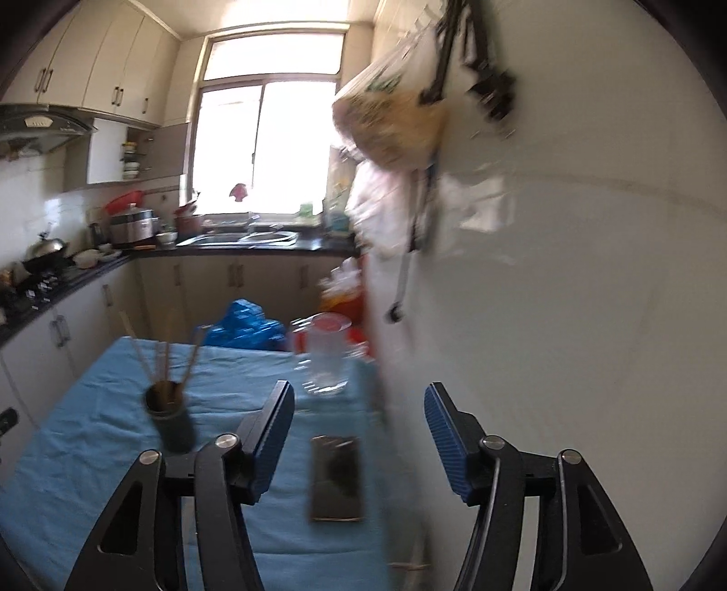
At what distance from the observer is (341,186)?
1711 mm

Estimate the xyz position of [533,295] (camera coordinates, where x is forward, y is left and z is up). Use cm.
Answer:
(26.4, -19.4, 2.1)

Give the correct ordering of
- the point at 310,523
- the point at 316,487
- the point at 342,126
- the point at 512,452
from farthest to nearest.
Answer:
the point at 342,126
the point at 316,487
the point at 310,523
the point at 512,452

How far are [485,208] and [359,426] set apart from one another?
42.6 centimetres

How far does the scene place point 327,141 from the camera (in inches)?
69.87

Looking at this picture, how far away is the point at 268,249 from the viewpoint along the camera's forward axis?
1441 millimetres

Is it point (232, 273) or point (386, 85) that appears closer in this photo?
point (386, 85)

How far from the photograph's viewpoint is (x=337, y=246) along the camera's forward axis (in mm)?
1569

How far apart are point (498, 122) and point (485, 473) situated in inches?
16.28

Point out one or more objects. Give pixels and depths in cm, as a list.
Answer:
- cup (170, 423): 33.6 cm

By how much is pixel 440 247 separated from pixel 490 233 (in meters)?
0.17

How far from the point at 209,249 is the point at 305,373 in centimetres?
117.0

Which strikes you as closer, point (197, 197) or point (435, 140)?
point (435, 140)

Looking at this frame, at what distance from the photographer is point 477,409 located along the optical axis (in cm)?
36.4

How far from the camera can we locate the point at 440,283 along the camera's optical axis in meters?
0.52

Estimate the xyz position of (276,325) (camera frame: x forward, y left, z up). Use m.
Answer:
(0.957, 0.285, -0.038)

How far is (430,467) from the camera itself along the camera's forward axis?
501mm

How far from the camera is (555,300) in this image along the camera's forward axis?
229 millimetres
